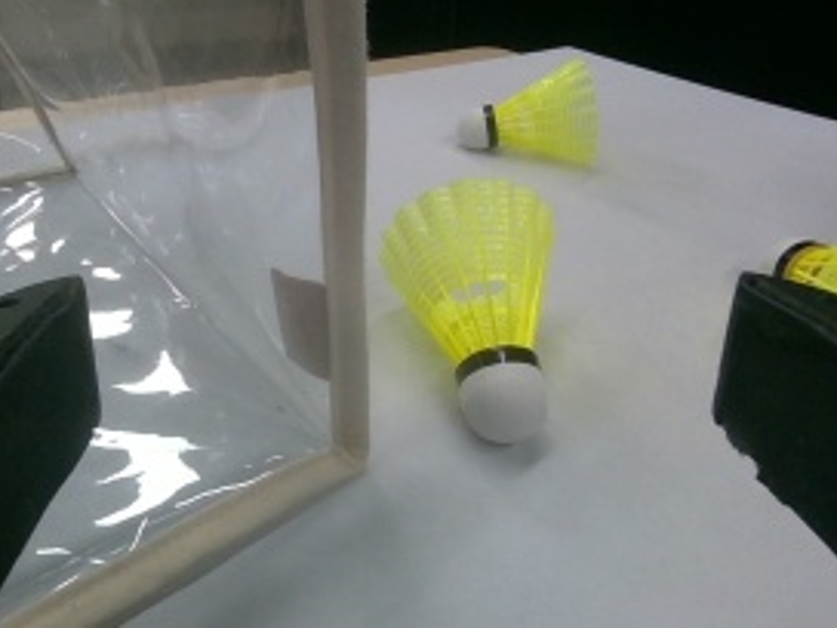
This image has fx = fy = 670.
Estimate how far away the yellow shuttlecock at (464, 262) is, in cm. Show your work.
True span ≈ 7.5 cm
Edges: (460, 403), (468, 178)
Span in pixels = √((468 - 460)² + (403 - 178)²) = 225 px
Distance = focal length × true span / span in pixels = 670 × 7.5 / 225 = 22.3 cm
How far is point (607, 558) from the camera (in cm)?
17.3
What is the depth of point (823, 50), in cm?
71.9
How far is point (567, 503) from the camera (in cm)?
18.7
